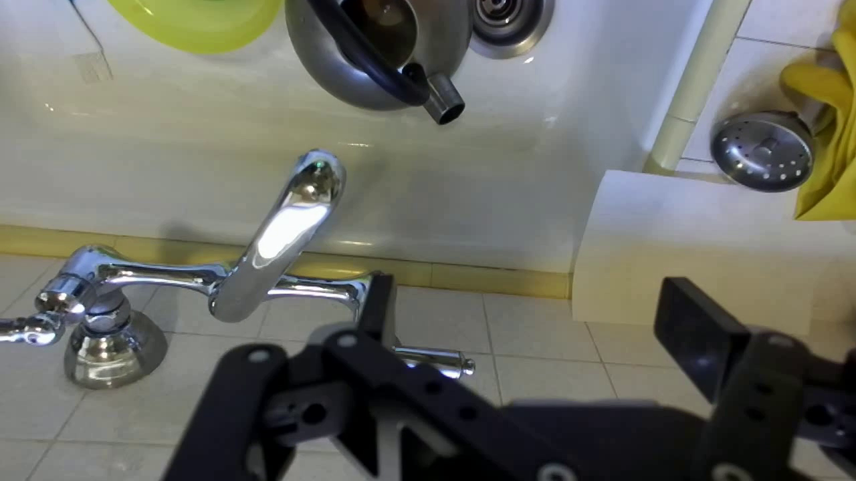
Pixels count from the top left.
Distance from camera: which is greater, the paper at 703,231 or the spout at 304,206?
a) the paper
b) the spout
a)
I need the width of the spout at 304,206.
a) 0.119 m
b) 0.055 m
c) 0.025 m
c)
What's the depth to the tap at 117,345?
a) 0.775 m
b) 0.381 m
b)
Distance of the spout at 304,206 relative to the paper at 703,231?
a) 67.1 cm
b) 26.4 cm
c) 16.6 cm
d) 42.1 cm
d)
